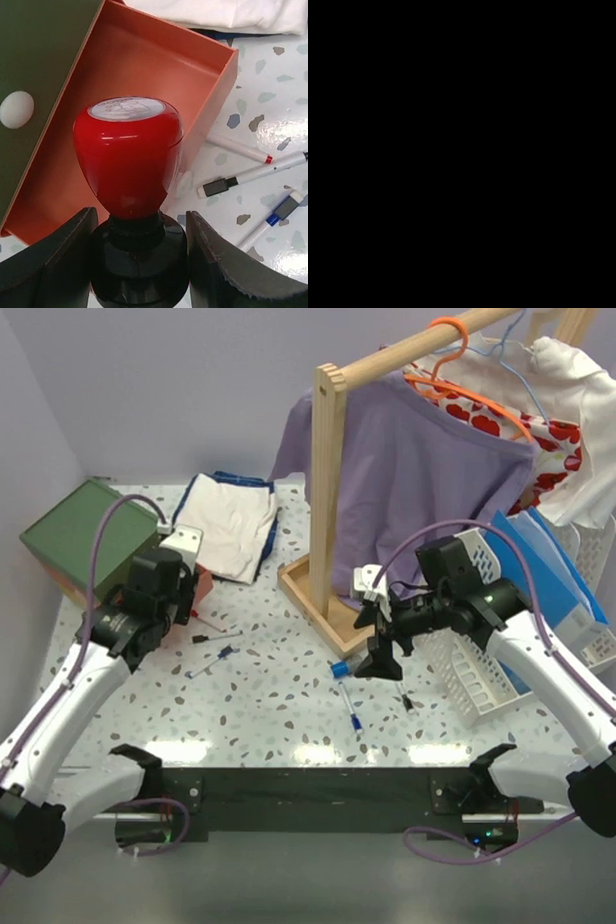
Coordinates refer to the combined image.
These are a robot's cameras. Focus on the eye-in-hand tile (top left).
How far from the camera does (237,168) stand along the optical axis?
318 mm

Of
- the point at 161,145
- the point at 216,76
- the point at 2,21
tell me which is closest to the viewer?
the point at 161,145

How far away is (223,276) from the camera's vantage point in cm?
7.1

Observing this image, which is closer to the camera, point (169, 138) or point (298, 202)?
point (169, 138)

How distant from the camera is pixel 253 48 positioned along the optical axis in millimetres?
321

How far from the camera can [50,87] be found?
19.6cm

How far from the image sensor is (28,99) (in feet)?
0.579

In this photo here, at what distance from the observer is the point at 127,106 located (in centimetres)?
9.9

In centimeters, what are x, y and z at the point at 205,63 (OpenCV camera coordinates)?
(4.0, -7.0, 24.7)

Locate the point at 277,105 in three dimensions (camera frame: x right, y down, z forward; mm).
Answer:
(122, -48, 310)

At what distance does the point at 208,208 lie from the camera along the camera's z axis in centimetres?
32.4

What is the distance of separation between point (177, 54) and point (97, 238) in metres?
0.183

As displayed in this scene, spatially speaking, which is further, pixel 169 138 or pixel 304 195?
pixel 304 195

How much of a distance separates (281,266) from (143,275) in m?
0.238

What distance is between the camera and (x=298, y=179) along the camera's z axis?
30.0 centimetres

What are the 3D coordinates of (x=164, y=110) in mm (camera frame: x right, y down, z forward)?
(3, -13, 97)

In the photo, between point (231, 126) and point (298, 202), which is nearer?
point (298, 202)

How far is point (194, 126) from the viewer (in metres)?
0.193

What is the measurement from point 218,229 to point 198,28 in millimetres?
207

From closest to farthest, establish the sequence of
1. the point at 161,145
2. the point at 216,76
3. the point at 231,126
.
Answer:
the point at 161,145, the point at 216,76, the point at 231,126

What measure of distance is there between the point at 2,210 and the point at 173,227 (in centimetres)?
13.8

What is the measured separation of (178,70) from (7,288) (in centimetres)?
22.7

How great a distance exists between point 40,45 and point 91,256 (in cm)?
11.9
